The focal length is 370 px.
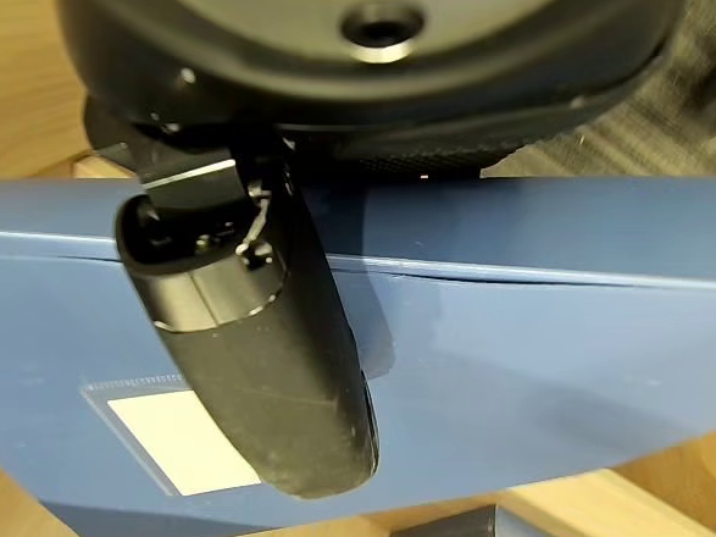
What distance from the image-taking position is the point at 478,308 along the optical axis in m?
0.095

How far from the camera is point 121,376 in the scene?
0.364 feet

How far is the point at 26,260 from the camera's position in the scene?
0.085 m

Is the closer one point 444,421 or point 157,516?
point 444,421

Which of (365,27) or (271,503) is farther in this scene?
(271,503)

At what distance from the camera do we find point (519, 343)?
0.104 m

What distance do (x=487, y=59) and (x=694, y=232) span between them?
93 millimetres

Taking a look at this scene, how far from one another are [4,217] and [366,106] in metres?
0.090

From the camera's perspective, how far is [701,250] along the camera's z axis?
0.096 meters

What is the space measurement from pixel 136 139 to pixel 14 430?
134 mm

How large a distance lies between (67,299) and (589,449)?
0.579 ft

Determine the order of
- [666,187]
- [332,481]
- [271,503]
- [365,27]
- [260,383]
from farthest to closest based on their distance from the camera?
1. [271,503]
2. [666,187]
3. [332,481]
4. [260,383]
5. [365,27]

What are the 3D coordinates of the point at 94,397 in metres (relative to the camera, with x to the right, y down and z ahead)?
(-0.087, 0.042, 0.117)

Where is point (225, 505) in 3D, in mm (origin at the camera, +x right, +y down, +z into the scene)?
(-62, 110, 165)

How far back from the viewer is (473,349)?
10.4 centimetres

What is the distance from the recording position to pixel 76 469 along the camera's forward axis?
141 millimetres

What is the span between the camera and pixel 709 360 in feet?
0.353

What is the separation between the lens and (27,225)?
0.083m

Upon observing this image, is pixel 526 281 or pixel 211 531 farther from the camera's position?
pixel 211 531

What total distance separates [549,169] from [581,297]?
65.1 cm

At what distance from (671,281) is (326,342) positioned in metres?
0.086

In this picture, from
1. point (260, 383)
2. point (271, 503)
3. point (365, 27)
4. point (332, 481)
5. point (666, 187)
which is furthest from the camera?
point (271, 503)

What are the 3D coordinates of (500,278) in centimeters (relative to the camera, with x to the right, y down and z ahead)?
(3.5, 0.3, 9.1)
